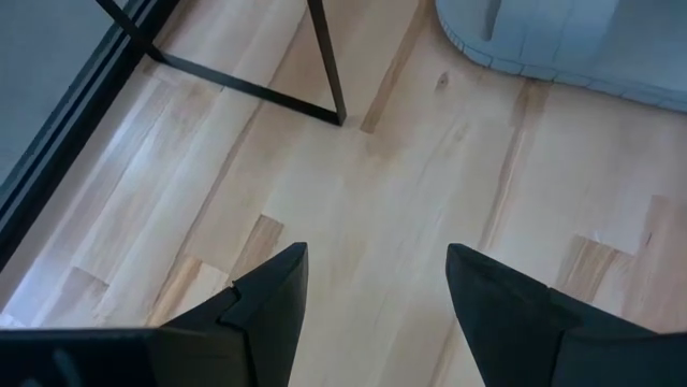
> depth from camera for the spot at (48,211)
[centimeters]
29.5 centimeters
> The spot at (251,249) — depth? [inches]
10.6 inches
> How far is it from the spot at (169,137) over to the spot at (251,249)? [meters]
0.130 meters
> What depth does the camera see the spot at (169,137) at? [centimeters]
30.4 centimeters
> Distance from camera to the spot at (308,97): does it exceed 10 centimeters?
Yep
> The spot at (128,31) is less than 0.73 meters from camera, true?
Yep
